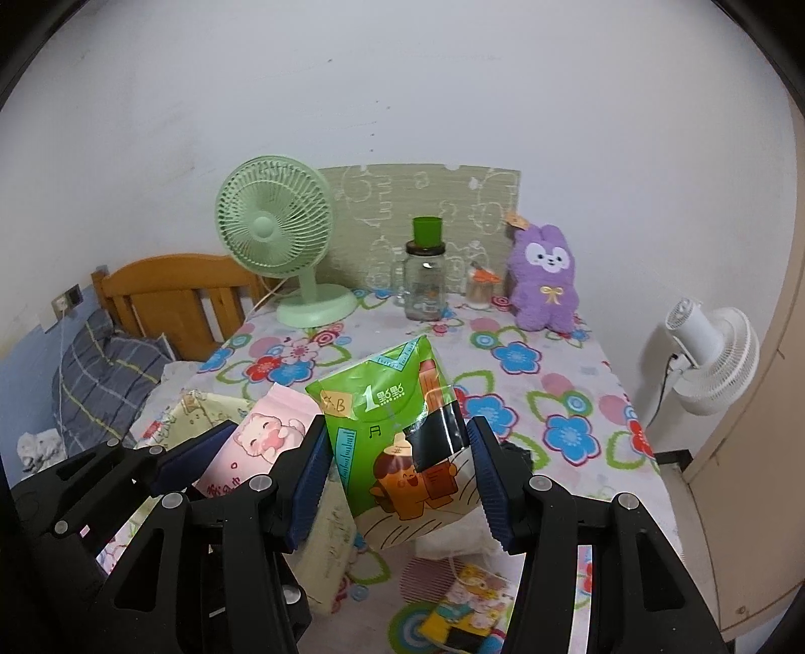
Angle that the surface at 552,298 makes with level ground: 57 degrees
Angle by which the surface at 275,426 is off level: 7 degrees
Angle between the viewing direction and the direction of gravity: 59 degrees
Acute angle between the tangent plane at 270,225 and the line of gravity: 1 degree
